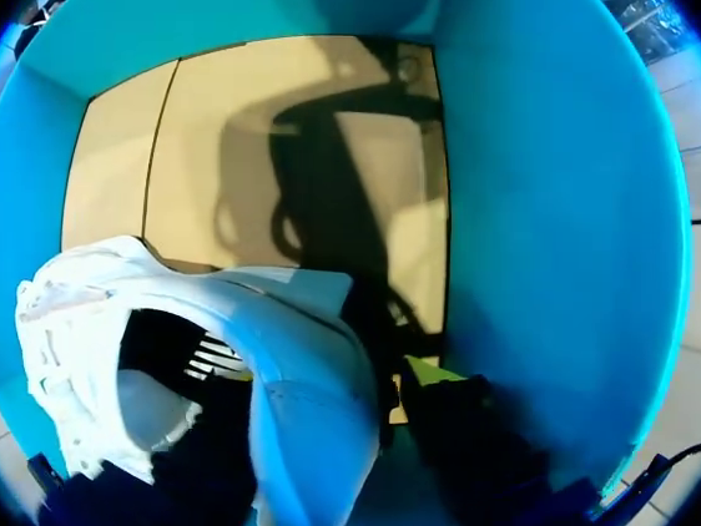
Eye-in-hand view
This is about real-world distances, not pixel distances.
> Say how far point [529, 158] is from point [211, 242].
17.1 cm.
> Estimate the real-world distance between point [240, 61] and point [155, 157].
9.7 cm.
> Where along the depth axis is point [211, 242], counting from the camera?
14.9 cm.
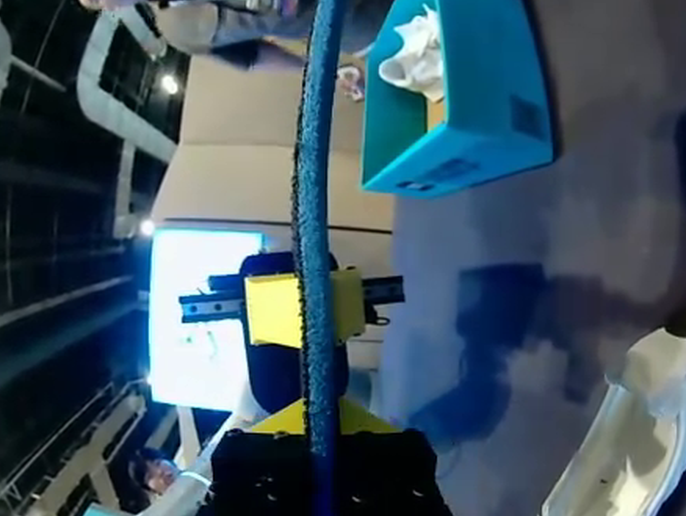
> Say how far point [126, 425] is from point [224, 85].
570.6 cm.
> Estimate the real-world distance between point [503, 247] and point [434, 305].
22.6 cm.
> Where along the depth axis is point [503, 247], counting from the camera?
39.8 cm.
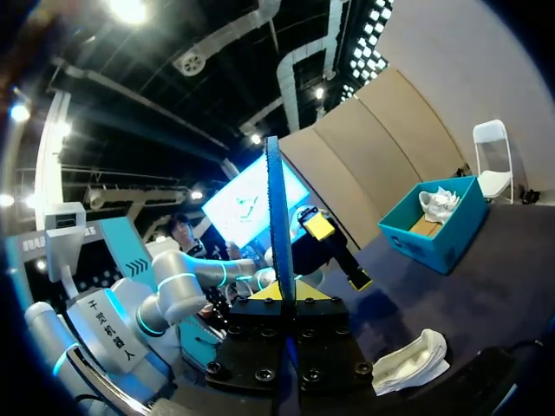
> Say how far point [386, 349] is from point [244, 86].
498.3 cm.
> Estimate the real-world distance between point [323, 140] and point [368, 193].
90.8 cm.
> Where along the depth axis is point [323, 140], counting from the camera?
224.5 cm.
